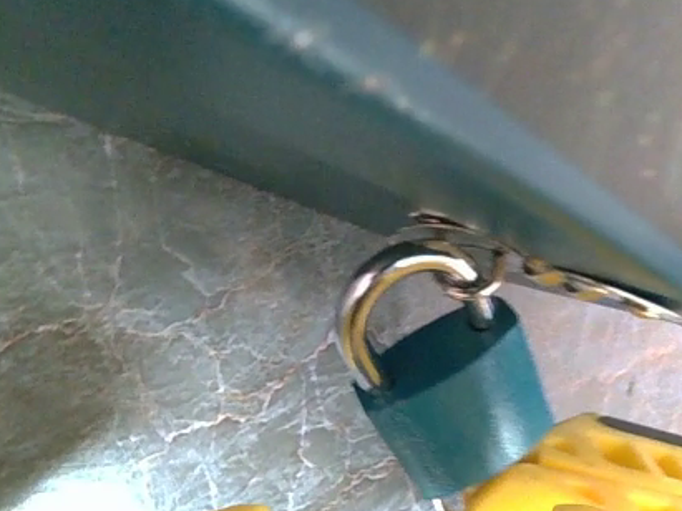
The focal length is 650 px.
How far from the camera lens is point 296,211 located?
0.393 feet

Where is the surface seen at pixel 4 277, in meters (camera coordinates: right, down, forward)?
(-0.044, 0.003, 0.090)

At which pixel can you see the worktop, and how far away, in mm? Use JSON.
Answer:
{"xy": [78, 344], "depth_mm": 98}

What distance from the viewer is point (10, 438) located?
94 mm

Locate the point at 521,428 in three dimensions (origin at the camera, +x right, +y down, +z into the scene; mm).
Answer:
(29, 27, 100)

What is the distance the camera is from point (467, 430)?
96 mm

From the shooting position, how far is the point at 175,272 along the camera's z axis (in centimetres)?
10.6

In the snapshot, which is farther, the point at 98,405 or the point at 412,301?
the point at 412,301

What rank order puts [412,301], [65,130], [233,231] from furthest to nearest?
[412,301] > [233,231] > [65,130]

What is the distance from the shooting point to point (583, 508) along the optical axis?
8.2 centimetres

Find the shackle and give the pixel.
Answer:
(374, 291)

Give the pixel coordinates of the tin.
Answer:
[377, 29]

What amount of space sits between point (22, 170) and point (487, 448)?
7.7 cm

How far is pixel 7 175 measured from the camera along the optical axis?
3.47 inches

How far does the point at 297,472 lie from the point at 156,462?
0.033 m

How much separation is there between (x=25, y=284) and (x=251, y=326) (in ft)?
0.125

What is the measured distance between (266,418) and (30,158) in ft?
0.201

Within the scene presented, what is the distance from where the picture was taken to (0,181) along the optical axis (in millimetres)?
88

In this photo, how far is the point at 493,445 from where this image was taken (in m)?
0.099
